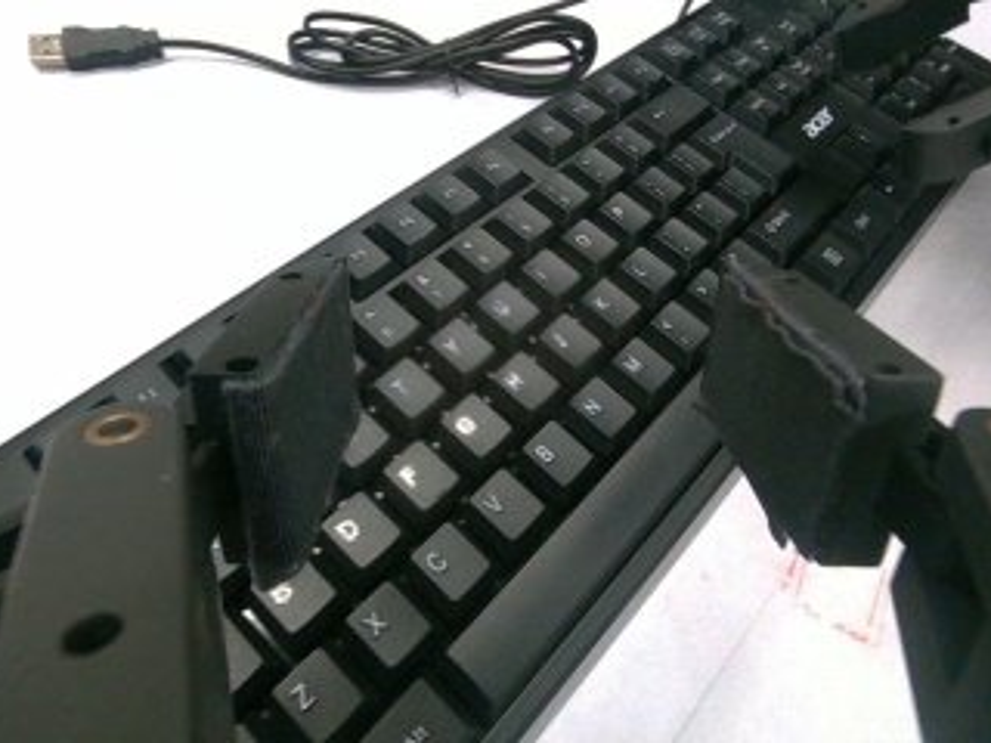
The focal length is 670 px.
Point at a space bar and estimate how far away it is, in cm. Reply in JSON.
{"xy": [503, 648], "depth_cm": 14.3}
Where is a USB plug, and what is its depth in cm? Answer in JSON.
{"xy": [78, 51], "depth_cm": 24.9}
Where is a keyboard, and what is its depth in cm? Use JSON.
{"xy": [537, 465], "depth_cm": 16.5}
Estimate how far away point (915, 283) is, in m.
0.245
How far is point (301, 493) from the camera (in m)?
0.089
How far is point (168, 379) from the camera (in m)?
0.164
